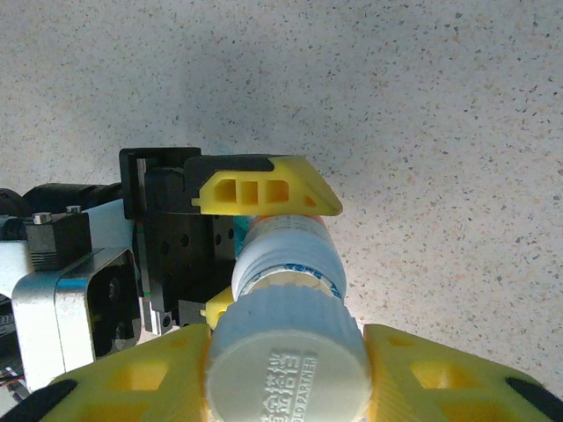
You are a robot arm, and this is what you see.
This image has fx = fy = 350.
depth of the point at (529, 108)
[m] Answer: 0.233
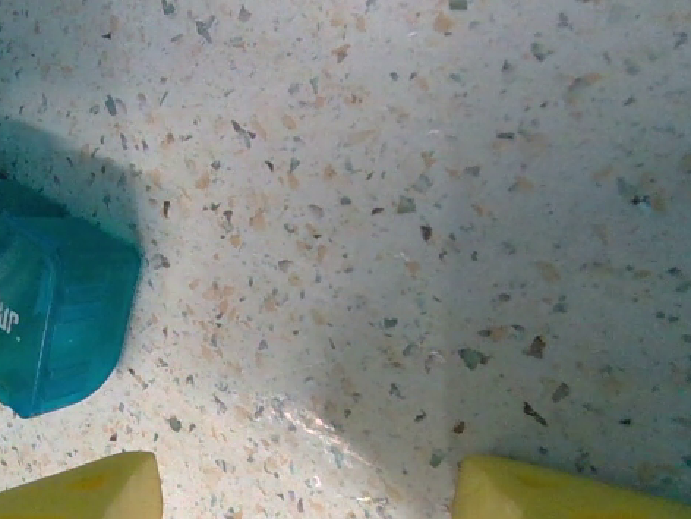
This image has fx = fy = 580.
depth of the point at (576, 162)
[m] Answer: 0.083
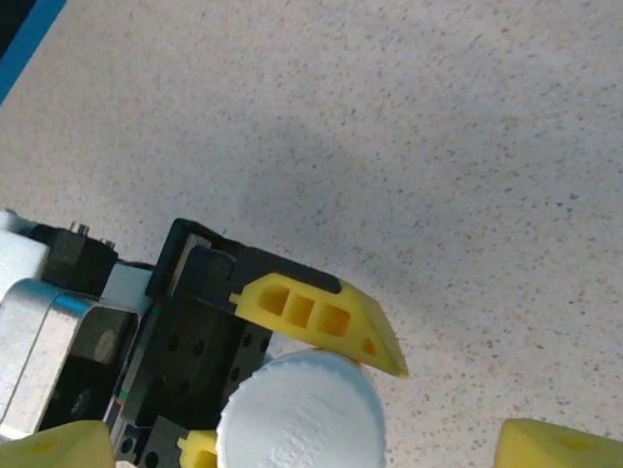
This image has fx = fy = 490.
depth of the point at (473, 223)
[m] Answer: 0.331
